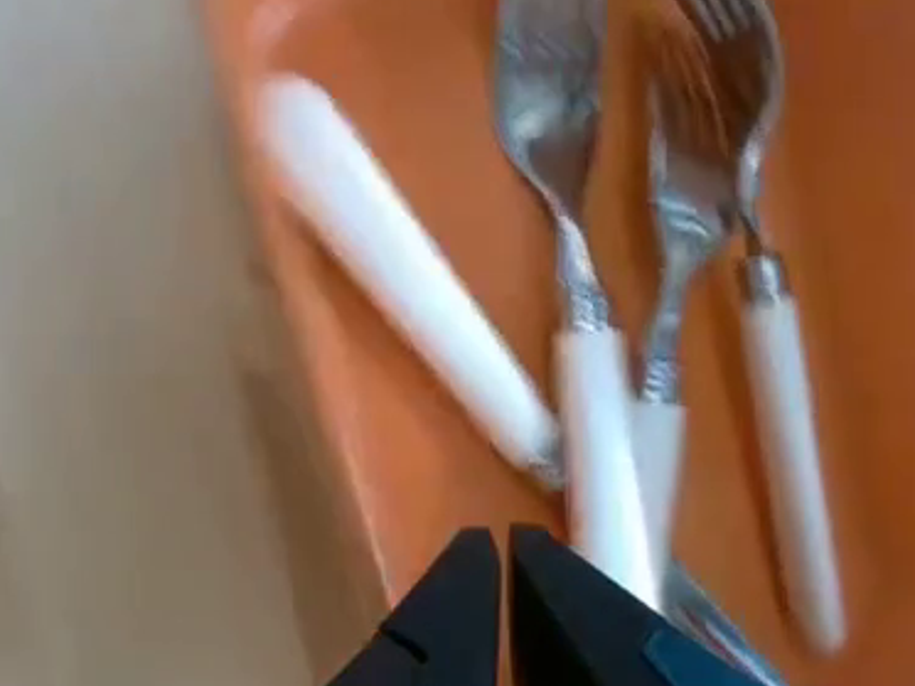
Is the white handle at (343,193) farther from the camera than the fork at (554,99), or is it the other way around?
The fork.

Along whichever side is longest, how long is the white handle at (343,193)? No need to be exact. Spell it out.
Nine centimetres.

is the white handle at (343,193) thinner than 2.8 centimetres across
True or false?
True.

